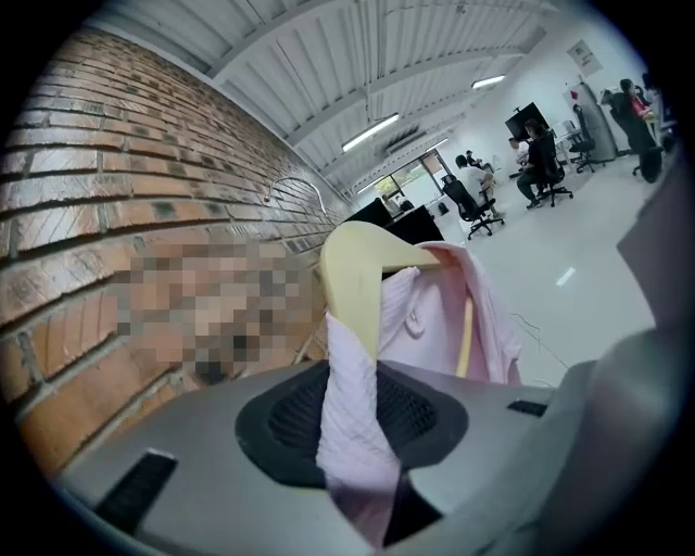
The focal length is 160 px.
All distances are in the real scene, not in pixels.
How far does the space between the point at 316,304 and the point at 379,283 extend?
1.296 feet

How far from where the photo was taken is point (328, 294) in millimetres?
105

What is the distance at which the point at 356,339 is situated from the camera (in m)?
0.10

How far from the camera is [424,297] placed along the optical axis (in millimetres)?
146

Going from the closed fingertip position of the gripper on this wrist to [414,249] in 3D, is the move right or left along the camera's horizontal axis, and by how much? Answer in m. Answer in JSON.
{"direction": "right", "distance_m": 0.053}

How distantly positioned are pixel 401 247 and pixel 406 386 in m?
0.11

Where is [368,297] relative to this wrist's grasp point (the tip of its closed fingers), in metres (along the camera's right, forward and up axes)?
(0.005, 0.002, 0.037)

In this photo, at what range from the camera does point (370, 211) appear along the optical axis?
1189 mm

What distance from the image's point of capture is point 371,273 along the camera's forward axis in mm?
120

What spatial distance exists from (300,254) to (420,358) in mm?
514

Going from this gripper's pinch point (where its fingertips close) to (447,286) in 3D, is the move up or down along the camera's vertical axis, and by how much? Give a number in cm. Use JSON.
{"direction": "up", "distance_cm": 4.0}

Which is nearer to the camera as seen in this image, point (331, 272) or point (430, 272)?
point (331, 272)

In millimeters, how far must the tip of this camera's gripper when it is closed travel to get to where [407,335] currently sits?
46

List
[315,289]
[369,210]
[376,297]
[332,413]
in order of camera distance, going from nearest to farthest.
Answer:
1. [332,413]
2. [376,297]
3. [315,289]
4. [369,210]

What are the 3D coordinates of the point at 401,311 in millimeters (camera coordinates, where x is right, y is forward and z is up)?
(41, 129, -31)

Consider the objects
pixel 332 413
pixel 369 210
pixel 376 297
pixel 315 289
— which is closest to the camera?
pixel 332 413

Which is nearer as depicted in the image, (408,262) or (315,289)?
(408,262)

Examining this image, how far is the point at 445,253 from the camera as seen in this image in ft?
0.52

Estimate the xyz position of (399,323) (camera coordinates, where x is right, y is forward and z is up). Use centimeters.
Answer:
(4.0, 12.8, -4.1)

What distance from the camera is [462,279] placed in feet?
0.51

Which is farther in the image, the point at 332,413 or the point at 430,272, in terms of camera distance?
the point at 430,272

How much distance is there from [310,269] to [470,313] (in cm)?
50.1

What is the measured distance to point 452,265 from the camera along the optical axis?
0.522ft

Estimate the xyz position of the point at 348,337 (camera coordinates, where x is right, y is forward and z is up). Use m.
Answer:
(-0.001, 0.098, -0.040)

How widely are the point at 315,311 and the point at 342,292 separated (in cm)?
37.7

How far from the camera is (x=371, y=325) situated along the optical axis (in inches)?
4.18
